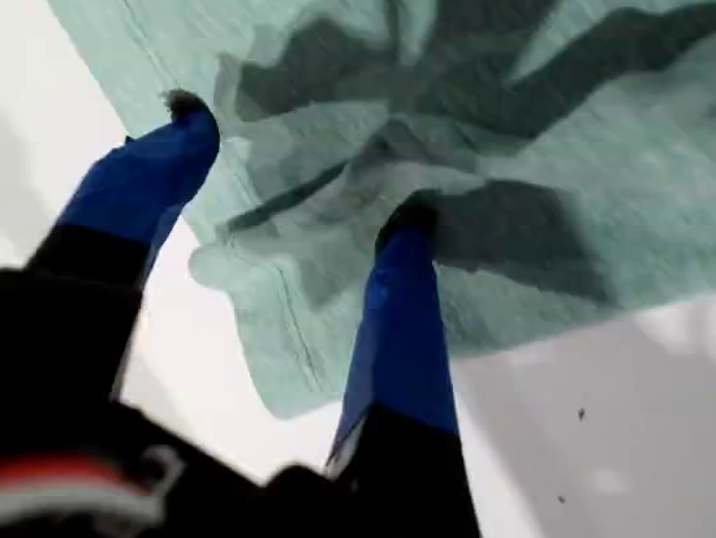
how far away is the bare table at (693, 409) from the point at (691, 343)
Use cm.
1.8 cm
Quick one: depth of the bare table at (693, 409)? Use cm.
14.3 cm
What's the distance from my viewpoint to the point at (391, 147)? Use cm.
14.3 cm
Please tell me the depth of the point at (385, 194) as seen from the camera. Use cm.
14.9 cm
What depth does the camera see the point at (581, 461) at? Use cm.
16.6 cm
Could you tell me how far apart the point at (699, 392) and the point at (385, 194) really are? Use cm.
8.2 cm
